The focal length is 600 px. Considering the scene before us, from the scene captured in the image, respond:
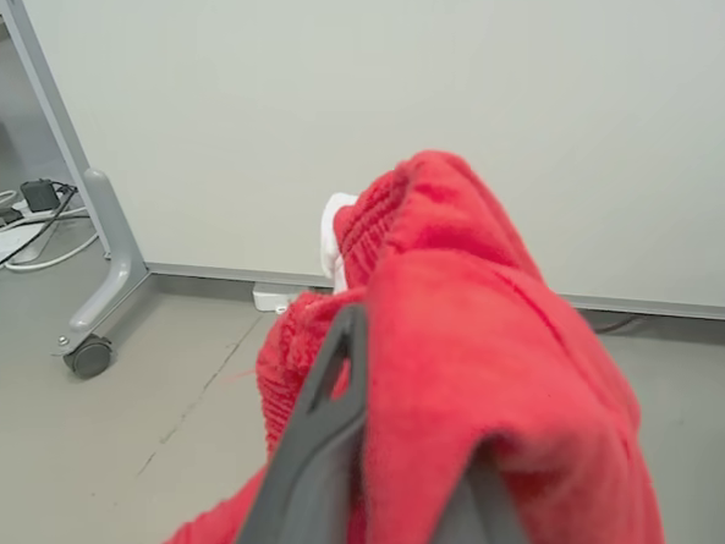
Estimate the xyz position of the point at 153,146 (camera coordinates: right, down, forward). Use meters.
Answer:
(-0.286, -0.172, 0.834)

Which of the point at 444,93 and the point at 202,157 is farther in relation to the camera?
the point at 202,157

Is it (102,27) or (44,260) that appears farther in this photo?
(44,260)

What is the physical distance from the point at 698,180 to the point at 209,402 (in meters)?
0.659

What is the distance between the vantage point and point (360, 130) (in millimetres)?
722

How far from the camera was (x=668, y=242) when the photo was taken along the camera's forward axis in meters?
0.685

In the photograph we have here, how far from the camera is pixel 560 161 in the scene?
668 mm

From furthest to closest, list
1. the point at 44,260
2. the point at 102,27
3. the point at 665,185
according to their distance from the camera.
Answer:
the point at 44,260 > the point at 102,27 > the point at 665,185

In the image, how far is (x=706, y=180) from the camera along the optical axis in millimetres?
629

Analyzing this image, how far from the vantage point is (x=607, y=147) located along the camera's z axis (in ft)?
2.105

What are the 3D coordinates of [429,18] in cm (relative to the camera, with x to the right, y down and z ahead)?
(6.9, -26.2, 62.3)

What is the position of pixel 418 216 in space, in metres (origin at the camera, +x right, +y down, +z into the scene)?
(0.009, -0.009, 0.094)

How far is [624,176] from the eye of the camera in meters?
0.655

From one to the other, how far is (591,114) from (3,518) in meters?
0.811

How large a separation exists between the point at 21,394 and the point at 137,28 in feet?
1.778

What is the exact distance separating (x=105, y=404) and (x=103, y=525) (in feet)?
0.655

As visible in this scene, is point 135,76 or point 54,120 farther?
point 54,120

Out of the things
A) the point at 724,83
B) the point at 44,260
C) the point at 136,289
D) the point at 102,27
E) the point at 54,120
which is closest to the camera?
the point at 724,83

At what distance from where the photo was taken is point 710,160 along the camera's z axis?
615mm

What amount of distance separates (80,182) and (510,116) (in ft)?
2.105

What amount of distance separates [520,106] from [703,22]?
188mm

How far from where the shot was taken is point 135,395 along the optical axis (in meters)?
0.842

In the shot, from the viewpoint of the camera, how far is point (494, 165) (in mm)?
695
